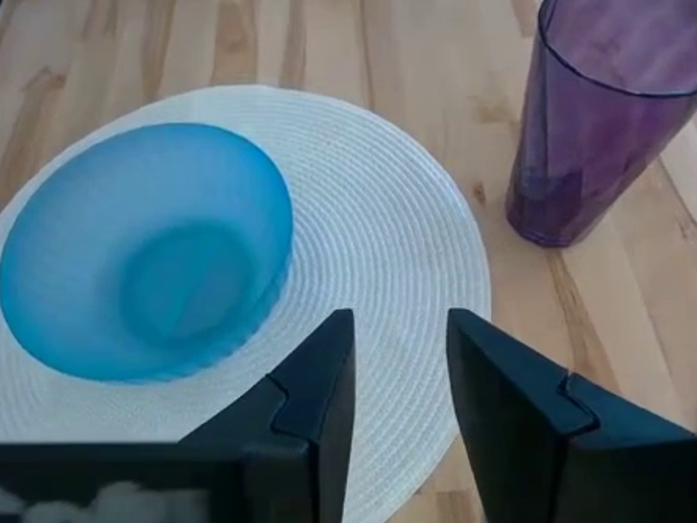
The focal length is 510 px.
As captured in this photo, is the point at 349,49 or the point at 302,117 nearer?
the point at 302,117

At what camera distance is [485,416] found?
3.53 inches

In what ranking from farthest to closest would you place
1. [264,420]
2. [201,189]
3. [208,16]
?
1. [208,16]
2. [201,189]
3. [264,420]

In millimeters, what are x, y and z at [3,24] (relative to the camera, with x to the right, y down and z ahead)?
(-346, -238, 513)

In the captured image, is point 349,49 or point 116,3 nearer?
point 349,49

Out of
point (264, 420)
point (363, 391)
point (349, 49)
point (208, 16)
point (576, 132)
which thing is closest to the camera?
point (264, 420)

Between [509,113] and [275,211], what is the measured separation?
21.7 centimetres

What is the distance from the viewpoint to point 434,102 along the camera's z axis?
16.67 inches

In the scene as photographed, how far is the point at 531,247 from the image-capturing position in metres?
0.354

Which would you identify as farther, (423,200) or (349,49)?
(349,49)

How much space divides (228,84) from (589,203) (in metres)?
0.317

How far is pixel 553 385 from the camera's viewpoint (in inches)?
2.87

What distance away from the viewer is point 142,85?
457mm

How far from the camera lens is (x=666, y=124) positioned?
223 mm

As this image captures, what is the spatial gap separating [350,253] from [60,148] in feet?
0.871

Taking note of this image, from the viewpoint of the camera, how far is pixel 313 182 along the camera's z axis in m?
0.392

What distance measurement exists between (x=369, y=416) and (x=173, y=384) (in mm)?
125

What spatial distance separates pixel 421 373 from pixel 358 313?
5.6cm

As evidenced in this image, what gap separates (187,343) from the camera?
1.104 feet

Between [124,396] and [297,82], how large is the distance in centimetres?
28.6

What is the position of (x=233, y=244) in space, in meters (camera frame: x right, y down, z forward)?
(-0.083, -0.013, 0.370)

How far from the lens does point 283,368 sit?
7.9 centimetres

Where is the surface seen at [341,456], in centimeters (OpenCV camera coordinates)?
(-0.1, 3.1, 8.2)
